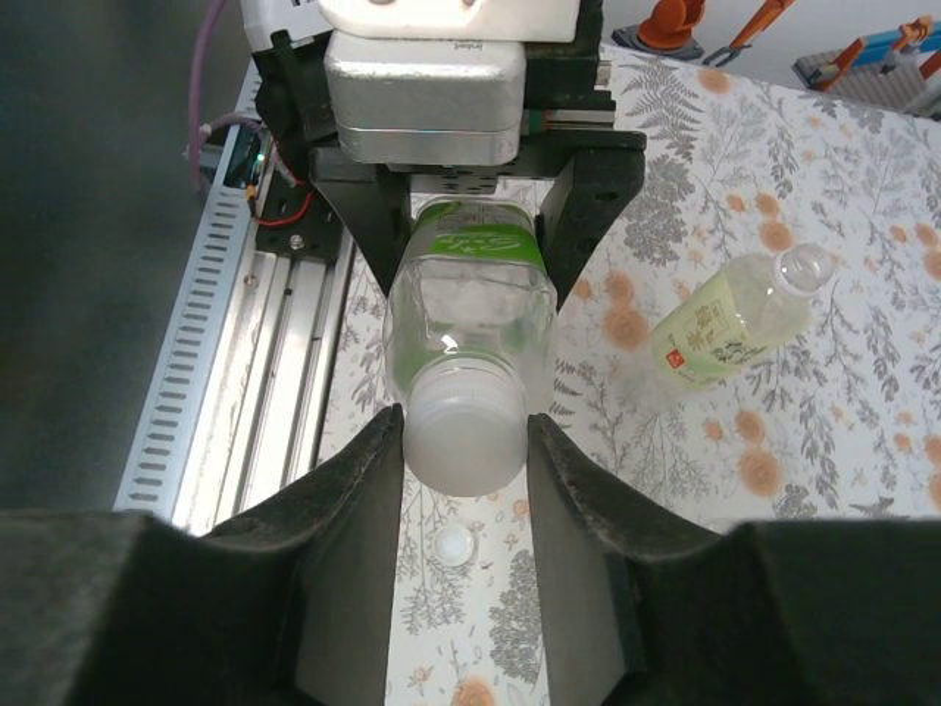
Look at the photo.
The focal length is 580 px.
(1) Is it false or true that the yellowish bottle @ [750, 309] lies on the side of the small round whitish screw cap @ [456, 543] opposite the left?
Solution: true
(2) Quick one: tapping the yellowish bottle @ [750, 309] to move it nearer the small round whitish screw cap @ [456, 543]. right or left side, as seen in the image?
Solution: right
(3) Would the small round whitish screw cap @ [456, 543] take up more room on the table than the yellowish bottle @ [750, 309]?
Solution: no
